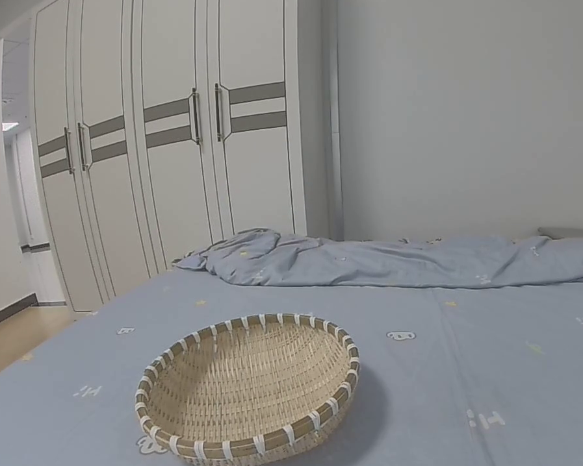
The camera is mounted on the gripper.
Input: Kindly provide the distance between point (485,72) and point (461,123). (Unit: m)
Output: 0.32 meters.
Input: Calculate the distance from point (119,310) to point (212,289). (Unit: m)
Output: 0.26 meters.
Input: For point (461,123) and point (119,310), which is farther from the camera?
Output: Point (461,123).
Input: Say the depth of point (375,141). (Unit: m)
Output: 1.82 meters.
